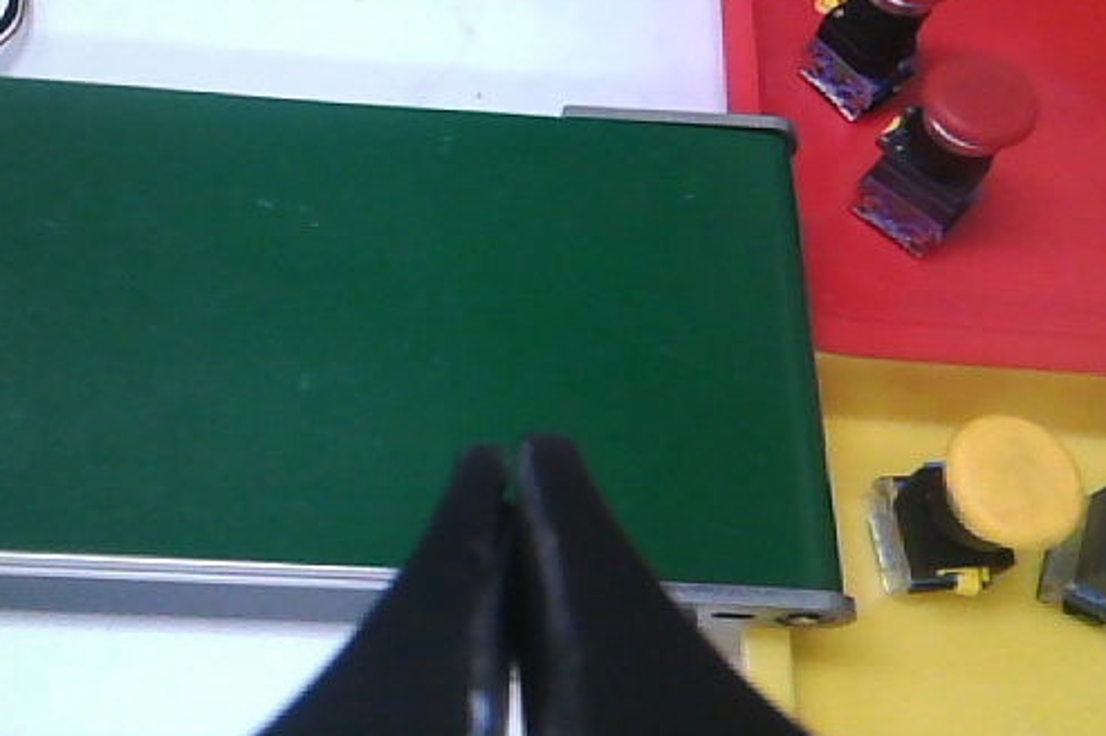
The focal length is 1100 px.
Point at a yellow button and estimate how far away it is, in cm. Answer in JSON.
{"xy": [1012, 479], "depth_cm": 30.1}
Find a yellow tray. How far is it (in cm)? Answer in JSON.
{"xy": [992, 690], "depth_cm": 34.3}
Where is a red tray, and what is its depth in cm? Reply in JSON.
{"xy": [1091, 259], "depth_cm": 42.3}
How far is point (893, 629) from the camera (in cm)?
35.1
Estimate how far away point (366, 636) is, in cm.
7.7
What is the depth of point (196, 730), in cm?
32.5
